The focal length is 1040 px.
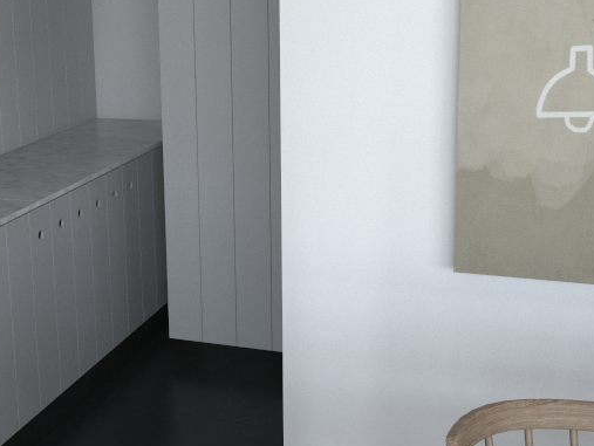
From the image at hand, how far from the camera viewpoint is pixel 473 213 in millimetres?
2637

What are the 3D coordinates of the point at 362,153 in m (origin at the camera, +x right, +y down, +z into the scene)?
(0.17, -0.18, 2.73)

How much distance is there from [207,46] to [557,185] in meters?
1.86

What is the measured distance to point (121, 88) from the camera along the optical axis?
514cm

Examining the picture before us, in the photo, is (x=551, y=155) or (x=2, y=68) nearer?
(x=551, y=155)

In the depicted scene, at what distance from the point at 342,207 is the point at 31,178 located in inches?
63.6

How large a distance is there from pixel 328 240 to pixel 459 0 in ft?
2.34

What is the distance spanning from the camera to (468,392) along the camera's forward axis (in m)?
2.83

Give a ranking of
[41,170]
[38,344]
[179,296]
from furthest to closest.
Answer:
[179,296] > [41,170] > [38,344]

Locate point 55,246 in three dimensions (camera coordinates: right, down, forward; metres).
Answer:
(-0.88, 0.09, 3.73)

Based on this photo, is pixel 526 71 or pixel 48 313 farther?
pixel 48 313

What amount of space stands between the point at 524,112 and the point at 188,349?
244 centimetres

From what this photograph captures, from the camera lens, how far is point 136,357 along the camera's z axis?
14.8 ft

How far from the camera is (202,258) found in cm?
429

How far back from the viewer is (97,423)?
154 inches

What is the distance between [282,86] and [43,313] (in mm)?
1459

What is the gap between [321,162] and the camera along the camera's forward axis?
2768 mm

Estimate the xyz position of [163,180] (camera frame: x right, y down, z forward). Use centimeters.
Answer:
(-61, -19, 467)

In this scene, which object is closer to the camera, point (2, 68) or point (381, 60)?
point (381, 60)

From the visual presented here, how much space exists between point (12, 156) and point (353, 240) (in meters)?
2.07

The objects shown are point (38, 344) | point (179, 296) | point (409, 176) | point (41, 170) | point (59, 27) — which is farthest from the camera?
point (59, 27)

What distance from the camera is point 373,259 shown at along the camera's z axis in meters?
2.80

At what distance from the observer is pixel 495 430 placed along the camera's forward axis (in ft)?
6.32
